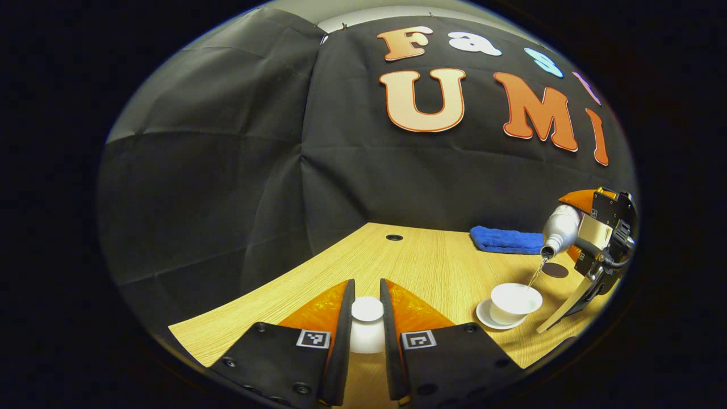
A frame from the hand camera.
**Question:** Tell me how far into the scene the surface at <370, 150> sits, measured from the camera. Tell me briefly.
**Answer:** Close to 65.3 cm.

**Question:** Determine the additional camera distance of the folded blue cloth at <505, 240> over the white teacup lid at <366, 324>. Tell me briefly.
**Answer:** About 34.5 cm further away.

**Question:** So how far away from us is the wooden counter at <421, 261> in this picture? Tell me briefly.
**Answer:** Close to 41.4 cm.

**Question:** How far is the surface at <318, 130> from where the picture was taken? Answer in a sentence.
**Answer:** That's 65.4 cm.

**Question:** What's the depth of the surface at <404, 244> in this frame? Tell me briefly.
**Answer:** Depth: 53.4 cm.

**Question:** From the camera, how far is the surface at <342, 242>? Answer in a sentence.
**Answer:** I'd say 52.3 cm.

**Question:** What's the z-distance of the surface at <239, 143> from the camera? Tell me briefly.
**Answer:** Maybe 39.5 cm.

